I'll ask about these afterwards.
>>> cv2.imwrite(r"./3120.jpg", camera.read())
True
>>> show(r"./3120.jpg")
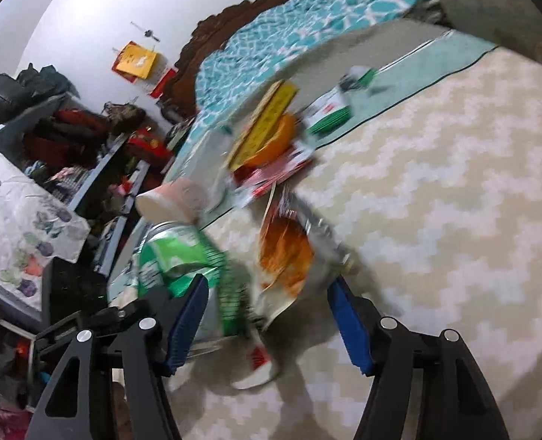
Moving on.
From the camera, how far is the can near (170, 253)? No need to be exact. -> Approximately 0.15 meters.
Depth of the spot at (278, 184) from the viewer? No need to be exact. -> Approximately 0.20 meters.
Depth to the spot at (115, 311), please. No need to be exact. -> Approximately 0.13 meters.
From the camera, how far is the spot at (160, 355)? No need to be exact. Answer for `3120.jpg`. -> Approximately 0.06 meters.
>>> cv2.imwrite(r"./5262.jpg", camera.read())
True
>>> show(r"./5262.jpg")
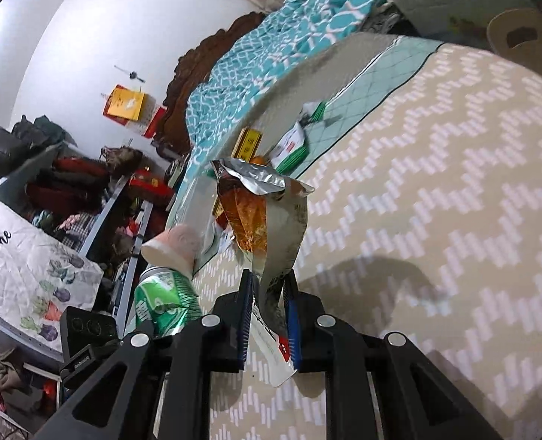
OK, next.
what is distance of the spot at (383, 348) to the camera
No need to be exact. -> Approximately 0.06 meters.
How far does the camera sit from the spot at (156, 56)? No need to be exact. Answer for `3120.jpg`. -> Approximately 1.60 meters.
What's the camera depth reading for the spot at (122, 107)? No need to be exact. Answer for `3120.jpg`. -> Approximately 1.71 meters.
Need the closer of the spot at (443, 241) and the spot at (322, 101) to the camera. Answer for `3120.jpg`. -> The spot at (443, 241).
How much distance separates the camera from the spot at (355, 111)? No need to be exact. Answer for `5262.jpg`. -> Approximately 0.20 meters.
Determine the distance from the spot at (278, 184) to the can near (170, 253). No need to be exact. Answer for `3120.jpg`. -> Approximately 0.10 meters.
